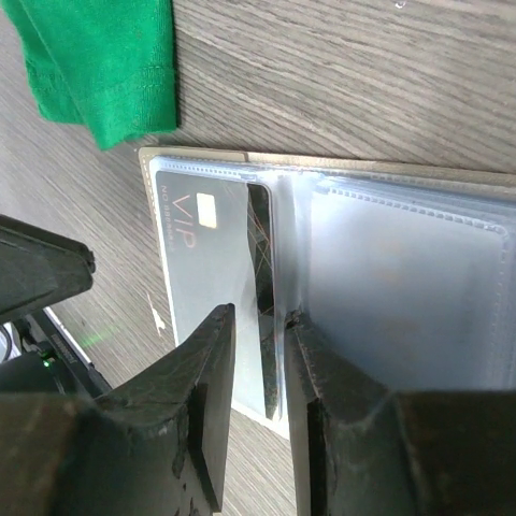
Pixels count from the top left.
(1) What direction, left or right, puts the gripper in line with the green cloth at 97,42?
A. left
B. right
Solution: A
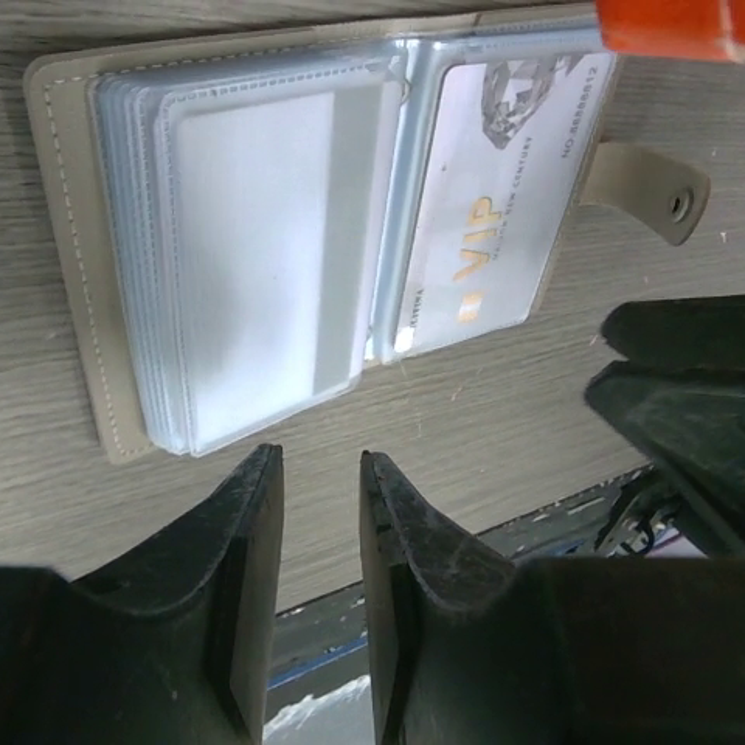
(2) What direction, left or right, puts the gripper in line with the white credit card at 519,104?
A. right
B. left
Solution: A
